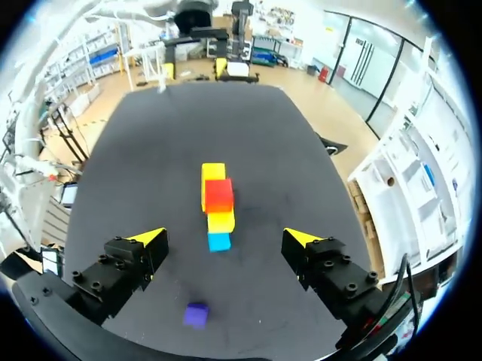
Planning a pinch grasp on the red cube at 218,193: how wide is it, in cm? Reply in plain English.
The red cube at 218,193 has a width of 2.9 cm.
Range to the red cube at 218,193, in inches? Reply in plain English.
The camera sees the red cube at 218,193 at a depth of 6.3 in.
